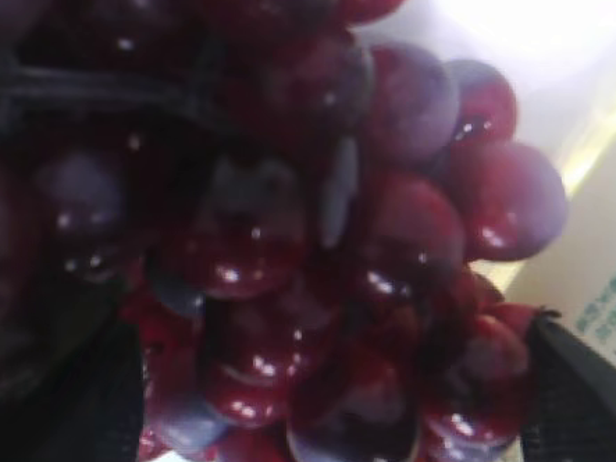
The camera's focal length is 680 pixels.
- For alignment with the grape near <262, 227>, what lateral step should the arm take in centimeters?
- The side-to-side move that centers the gripper on the grape near <262, 227> is 0.9 cm left.
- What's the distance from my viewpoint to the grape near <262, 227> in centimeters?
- The distance between the lens and the grape near <262, 227> is 8.1 cm.
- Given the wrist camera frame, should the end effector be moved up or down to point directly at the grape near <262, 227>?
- In this camera frame, the fingers aim at the grape near <262, 227> once they move up.
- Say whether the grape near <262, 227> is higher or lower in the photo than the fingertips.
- The grape near <262, 227> is higher in the photo.
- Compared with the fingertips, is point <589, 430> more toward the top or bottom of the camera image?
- Point <589, 430> is nearer the bottom of the camera image than the fingertips.
